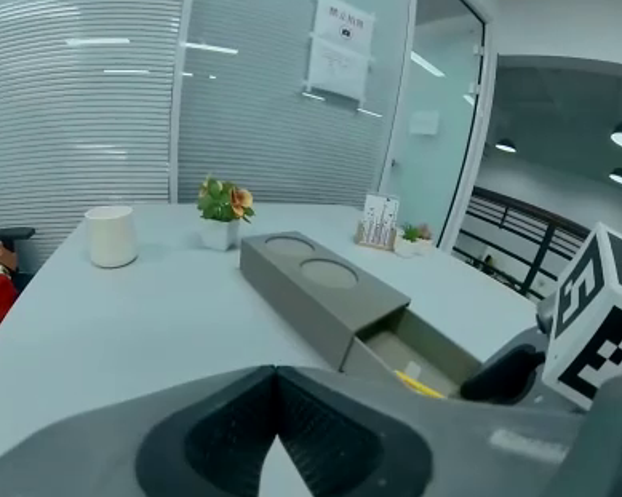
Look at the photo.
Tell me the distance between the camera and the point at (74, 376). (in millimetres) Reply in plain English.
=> Somewhere near 149 millimetres.
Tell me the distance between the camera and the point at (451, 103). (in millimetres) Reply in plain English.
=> Somewhere near 1680 millimetres.
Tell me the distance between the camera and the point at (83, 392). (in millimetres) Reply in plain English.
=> Somewhere near 141 millimetres.
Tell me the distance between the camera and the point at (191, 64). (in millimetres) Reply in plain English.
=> Somewhere near 683 millimetres.
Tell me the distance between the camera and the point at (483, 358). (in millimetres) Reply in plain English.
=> Somewhere near 303 millimetres.
